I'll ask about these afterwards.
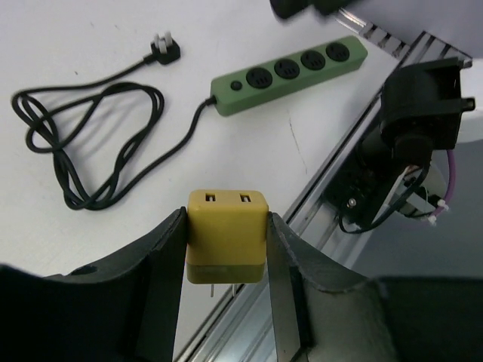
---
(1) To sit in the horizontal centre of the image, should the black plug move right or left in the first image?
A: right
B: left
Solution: A
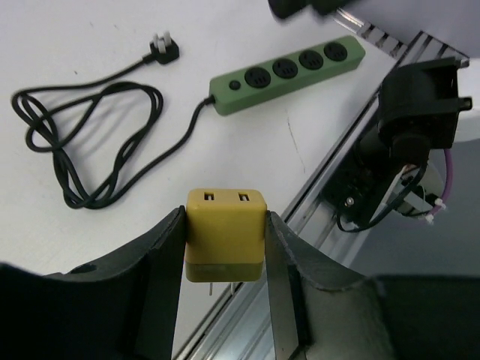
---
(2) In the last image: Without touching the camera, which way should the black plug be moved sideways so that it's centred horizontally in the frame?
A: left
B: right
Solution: B
